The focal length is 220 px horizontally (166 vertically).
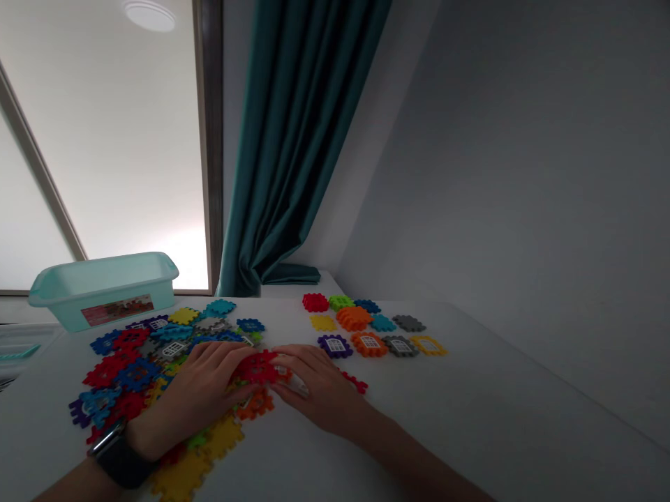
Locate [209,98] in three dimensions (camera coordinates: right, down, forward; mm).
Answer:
(-428, -726, 674)

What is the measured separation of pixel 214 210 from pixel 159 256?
58.1 centimetres

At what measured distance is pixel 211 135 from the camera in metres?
0.74

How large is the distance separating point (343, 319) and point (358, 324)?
3.1cm

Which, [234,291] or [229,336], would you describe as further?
[234,291]

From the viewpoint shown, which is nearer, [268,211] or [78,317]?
[78,317]

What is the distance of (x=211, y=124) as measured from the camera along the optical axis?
720 millimetres

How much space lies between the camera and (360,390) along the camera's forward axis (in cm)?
38.2

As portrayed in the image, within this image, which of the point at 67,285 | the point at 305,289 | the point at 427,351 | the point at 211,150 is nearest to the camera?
the point at 67,285

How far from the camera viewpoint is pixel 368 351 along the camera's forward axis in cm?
45.2

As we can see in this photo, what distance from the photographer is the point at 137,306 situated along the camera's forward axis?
35.1cm

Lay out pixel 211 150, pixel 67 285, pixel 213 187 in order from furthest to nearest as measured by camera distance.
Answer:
pixel 213 187 → pixel 211 150 → pixel 67 285

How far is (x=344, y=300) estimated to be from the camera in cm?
59.2

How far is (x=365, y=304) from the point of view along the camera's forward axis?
0.62 m

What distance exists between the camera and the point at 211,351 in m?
0.26

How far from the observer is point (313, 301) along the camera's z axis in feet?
1.79

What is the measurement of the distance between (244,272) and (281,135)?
80.4cm

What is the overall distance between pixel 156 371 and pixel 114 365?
7.1cm

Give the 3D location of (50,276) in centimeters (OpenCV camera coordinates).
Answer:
(-51.4, 6.6, 26.0)

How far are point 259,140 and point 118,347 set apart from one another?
0.84 m

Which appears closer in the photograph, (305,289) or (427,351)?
(427,351)

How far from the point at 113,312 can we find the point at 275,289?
0.72 meters

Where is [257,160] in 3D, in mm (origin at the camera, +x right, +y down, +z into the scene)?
(-262, -426, 723)
